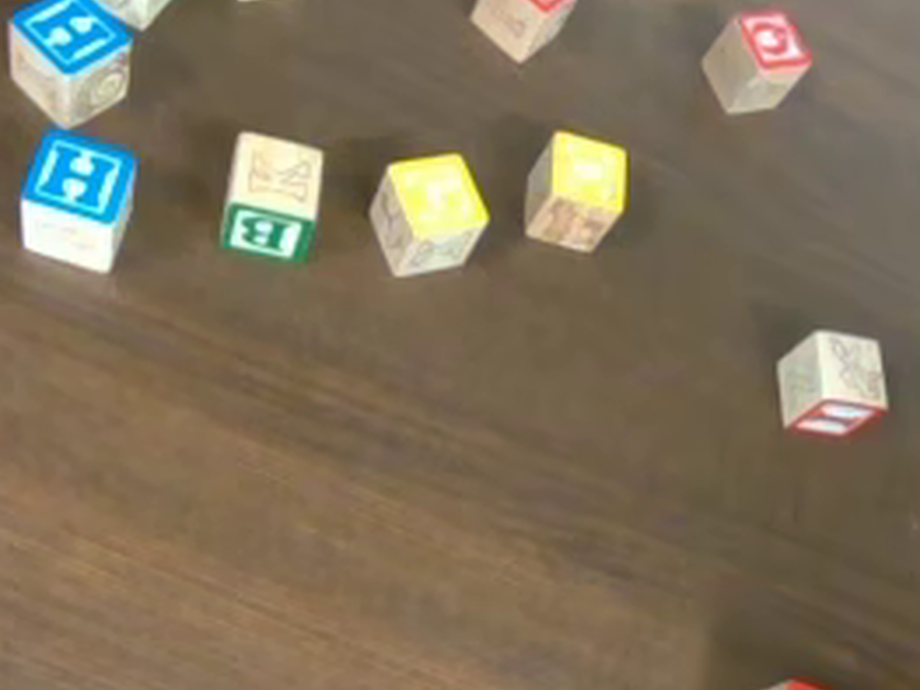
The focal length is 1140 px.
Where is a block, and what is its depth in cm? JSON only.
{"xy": [428, 211], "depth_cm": 41.0}
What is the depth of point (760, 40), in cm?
49.9
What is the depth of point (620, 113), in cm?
49.7
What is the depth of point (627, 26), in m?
0.518
